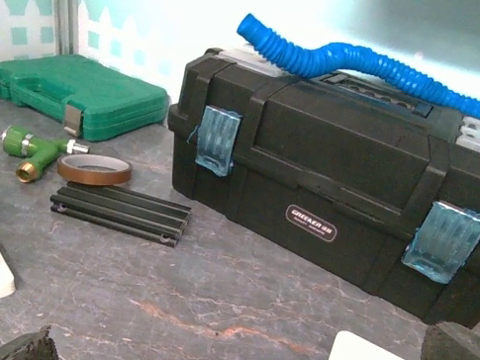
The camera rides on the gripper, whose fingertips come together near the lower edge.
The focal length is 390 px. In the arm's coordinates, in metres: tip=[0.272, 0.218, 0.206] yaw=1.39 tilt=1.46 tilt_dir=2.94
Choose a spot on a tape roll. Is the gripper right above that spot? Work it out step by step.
Tape roll: at (103, 173)
Where the gripper would land: below the picture
Gap right in the picture ≈ -0.125 m
Gap up in the picture ≈ 0.350 m
Picture right, in the arm's axes = (cos(yaw), sin(yaw)) = (cos(1.39), sin(1.39)) = (0.180, 0.984)
Picture up, in the arm's axes = (-sin(yaw), cos(yaw)) = (-0.984, 0.180)
Move = gap right * picture right + gap up * picture up = -0.125 * (0.180, 0.984) + 0.350 * (-0.984, 0.180) = (-0.367, -0.060) m
New position = tip + move = (0.272, 0.218) + (-0.367, -0.060) = (-0.095, 0.158) m
Length of the move = sqrt((-0.367)^2 + (-0.060)^2) = 0.372 m
Lined up (within 0.02 m)? 0.372 >= 0.02, so no
